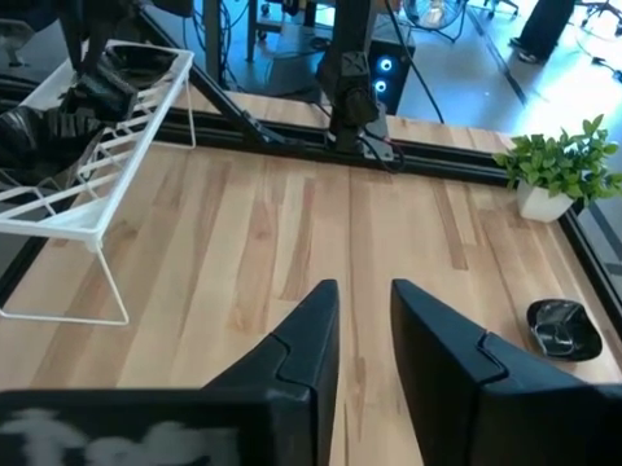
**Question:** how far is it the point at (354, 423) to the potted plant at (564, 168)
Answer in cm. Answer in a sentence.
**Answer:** The vector from the point at (354, 423) to the potted plant at (564, 168) has a length of 44.7cm.

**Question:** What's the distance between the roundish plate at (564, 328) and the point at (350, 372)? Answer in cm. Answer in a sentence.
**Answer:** The real-world distance between the roundish plate at (564, 328) and the point at (350, 372) is approximately 27.6cm.

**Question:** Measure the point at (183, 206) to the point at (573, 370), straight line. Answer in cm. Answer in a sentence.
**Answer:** The estimated distance from the point at (573, 370) to the point at (183, 206) is 53.3cm.

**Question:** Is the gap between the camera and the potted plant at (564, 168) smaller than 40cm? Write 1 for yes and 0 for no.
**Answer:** 0

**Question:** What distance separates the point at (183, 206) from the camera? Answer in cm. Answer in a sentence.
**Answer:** The estimated depth of the point at (183, 206) from the camera is 58.9cm.

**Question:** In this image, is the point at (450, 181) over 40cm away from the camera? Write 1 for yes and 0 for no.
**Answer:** 1

